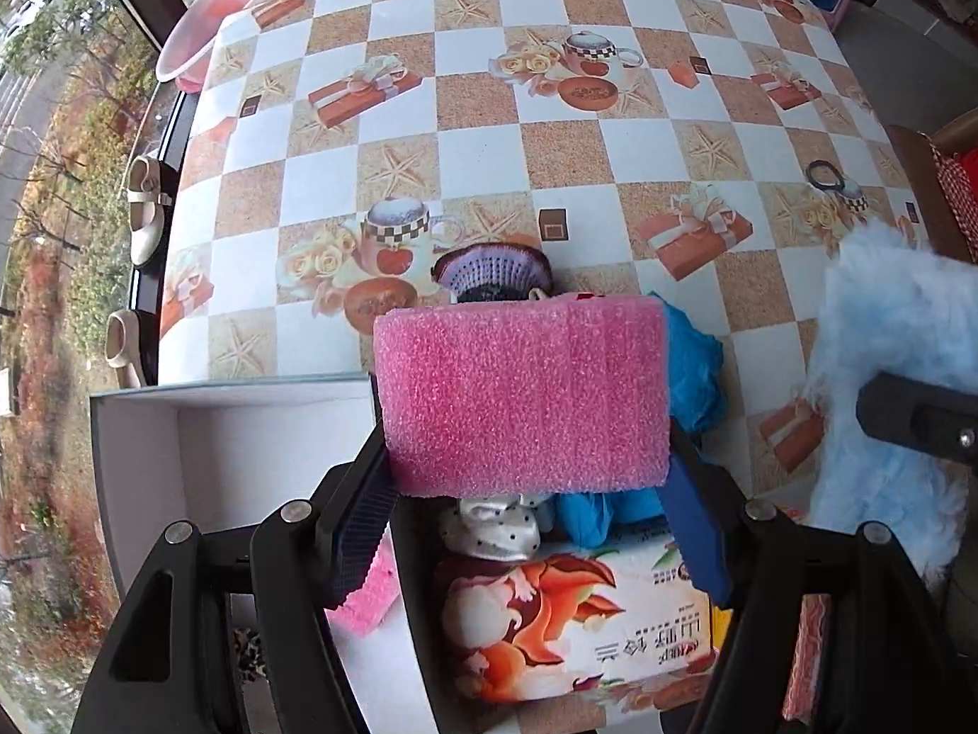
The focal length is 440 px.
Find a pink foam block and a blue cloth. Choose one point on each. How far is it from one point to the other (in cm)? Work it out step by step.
Pink foam block: pixel (523, 397), depth ≈ 9.6 cm
Blue cloth: pixel (691, 376), depth ≈ 23.1 cm
Offset in the image plane ≈ 9.5 cm
Depth offset = 23.1 − 9.6 = 13.5 cm
Straight-line distance = √(offset in the image plane² + depth offset²) = √(9.5² + 13.5²) = 16.5 cm
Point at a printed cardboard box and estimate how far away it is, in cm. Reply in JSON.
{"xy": [581, 631], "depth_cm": 18.5}
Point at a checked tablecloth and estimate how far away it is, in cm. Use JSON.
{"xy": [539, 128], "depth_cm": 32.7}
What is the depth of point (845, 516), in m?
0.106
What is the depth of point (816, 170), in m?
0.341
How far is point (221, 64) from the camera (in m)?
0.328
